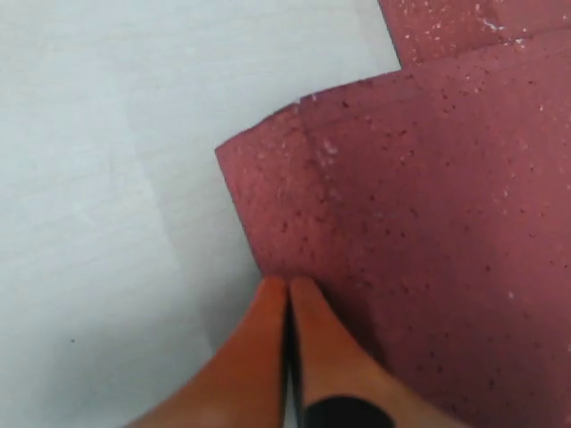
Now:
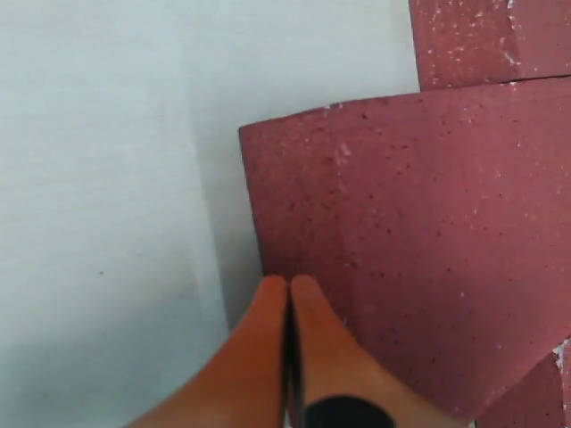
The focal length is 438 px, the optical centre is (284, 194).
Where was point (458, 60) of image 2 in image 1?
[437, 38]
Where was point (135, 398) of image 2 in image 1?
out of view
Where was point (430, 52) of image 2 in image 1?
[407, 37]
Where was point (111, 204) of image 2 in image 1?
[69, 268]
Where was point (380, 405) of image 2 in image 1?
on the gripper
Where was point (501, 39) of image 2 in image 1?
[477, 6]
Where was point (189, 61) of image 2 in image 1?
[134, 106]
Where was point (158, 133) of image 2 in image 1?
[110, 185]
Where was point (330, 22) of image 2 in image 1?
[288, 34]
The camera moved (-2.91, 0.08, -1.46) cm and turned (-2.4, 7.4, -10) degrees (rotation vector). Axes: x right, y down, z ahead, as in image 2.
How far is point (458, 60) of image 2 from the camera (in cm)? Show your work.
Same point in image 1: (437, 38)
Lens distortion: small
With the camera's turn undone = (437, 38) rotated by (2.4, -7.4, 10) degrees = (403, 47)
Shift in x = 403 − 458 = -55 px
Pixels from centre = 403 − 284 = 119 px
Depth = (focal length × move right − pixels from centre × move ahead) ÷ shift = (438 × (-2.91) − 119 × (-1.46)) ÷ (-55) = (-1274.58 − (-173.74)) ÷ (-55) = -1100.84 ÷ (-55) = 20.0 cm
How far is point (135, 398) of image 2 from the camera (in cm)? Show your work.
Same point in image 1: out of view, so can't triangulate
Estimated depth ≈ 14.1 cm
